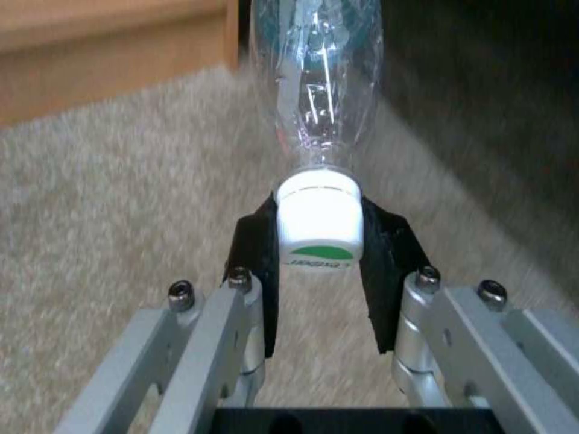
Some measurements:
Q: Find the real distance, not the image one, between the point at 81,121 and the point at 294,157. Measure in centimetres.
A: 26.9 centimetres
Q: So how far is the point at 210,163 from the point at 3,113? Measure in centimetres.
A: 18.2 centimetres
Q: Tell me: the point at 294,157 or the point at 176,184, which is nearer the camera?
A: the point at 294,157
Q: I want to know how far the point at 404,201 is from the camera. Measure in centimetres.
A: 28.0 centimetres
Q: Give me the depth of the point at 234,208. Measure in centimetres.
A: 25.9 centimetres
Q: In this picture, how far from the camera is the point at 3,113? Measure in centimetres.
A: 26.0 centimetres
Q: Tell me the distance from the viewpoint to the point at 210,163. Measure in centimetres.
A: 28.0 centimetres
